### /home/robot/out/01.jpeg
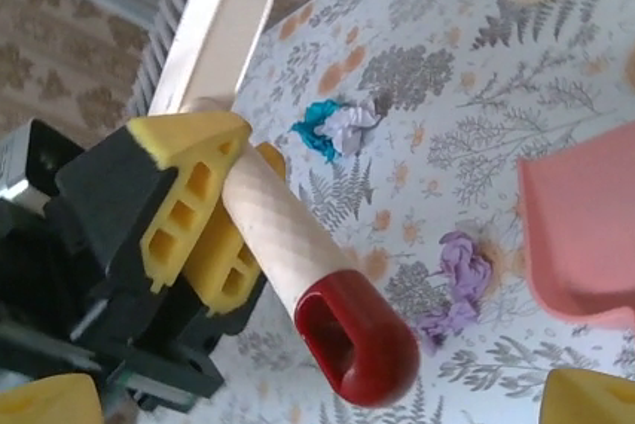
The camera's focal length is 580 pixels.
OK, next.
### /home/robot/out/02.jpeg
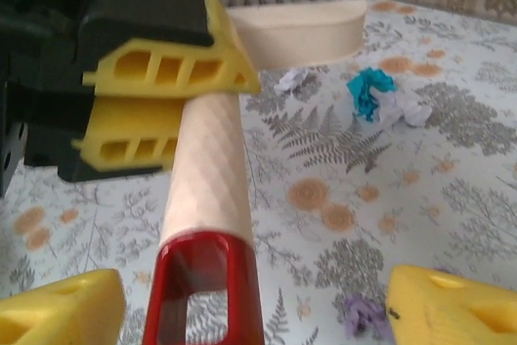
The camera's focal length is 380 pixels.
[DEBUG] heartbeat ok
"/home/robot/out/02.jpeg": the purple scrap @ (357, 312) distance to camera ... 277 millimetres
